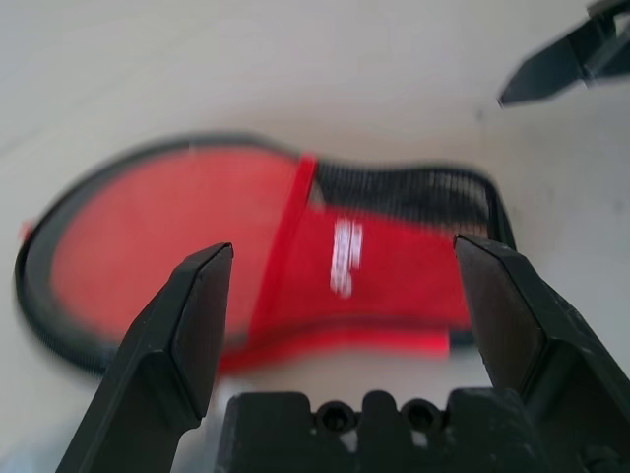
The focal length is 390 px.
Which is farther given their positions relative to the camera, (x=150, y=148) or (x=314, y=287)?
(x=150, y=148)

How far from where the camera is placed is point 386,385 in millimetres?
180

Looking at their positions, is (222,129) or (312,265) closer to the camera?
(312,265)

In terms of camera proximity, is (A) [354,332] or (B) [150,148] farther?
(B) [150,148]

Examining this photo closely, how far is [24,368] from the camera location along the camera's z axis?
0.642ft

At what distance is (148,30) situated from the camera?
513mm

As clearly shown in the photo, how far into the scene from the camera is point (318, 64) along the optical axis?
413mm

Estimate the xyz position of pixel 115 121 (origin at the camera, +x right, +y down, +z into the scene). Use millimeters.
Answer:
(-185, -107, 358)

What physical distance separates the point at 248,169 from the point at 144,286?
113 mm

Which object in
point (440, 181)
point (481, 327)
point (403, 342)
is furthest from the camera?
point (440, 181)

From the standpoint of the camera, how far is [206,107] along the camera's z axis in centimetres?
36.5

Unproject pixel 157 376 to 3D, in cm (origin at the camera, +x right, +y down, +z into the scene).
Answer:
(-3.1, 2.7, 7.6)

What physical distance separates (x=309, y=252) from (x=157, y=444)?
0.15 metres

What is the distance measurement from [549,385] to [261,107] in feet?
1.09

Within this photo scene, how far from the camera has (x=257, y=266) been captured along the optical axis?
228 millimetres

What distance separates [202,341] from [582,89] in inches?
15.61

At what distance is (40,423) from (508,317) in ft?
0.67

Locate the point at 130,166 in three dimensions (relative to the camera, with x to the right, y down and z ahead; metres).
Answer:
(-0.146, -0.056, 0.304)

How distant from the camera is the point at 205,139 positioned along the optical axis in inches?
12.73

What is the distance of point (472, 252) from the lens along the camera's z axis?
0.371 ft

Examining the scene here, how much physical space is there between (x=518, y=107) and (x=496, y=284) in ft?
0.96

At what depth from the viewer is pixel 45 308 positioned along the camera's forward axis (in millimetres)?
218

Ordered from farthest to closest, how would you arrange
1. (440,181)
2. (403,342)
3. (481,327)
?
(440,181)
(403,342)
(481,327)
